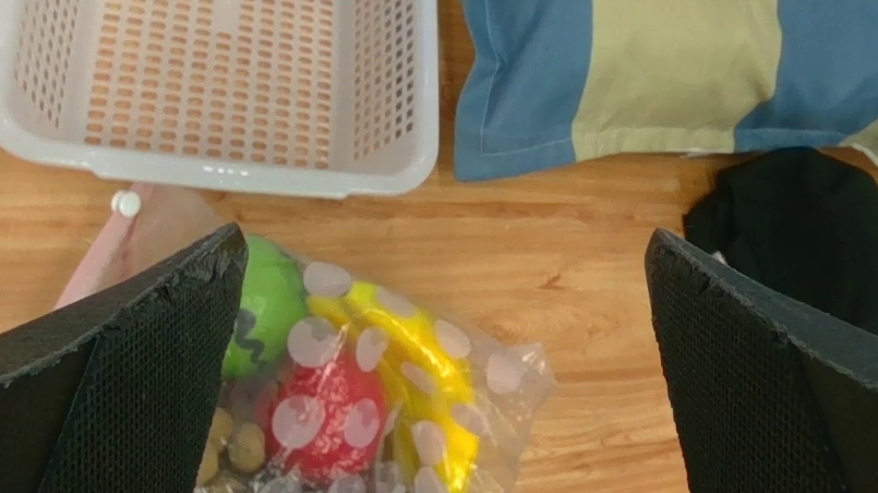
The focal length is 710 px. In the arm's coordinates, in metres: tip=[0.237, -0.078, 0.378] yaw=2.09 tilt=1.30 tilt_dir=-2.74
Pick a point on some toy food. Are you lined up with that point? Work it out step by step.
Toy food: pixel (271, 293)
Spot straight below the gripper: (216, 375)
Error right in the image ≈ 0.012 m
Error up in the image ≈ 0.038 m
Image right, in the arm's axes = (cos(yaw), sin(yaw)) = (cos(2.09), sin(2.09)) = (-0.496, 0.868)
Image up, in the arm's axes = (-sin(yaw), cos(yaw)) = (-0.868, -0.496)
Move = error right × image right + error up × image up = 0.012 × (-0.496, 0.868) + 0.038 × (-0.868, -0.496) = (-0.039, -0.008) m
Goal = tip + move = (0.237, -0.078) + (-0.039, -0.008) = (0.198, -0.086) m
Distance to move = √((-0.039)² + (-0.008)²) = 0.040 m
Lined up (within 0.02 m)? 0.040 ≥ 0.02, so no
